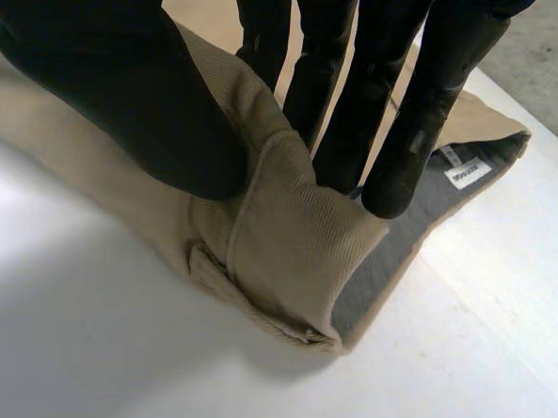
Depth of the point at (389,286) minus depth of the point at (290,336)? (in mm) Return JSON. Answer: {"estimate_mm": 50}
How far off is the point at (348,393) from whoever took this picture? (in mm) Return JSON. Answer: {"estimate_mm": 136}
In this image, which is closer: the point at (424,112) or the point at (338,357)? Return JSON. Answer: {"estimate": "point at (424,112)"}
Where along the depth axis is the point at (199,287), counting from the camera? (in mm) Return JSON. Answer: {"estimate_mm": 131}
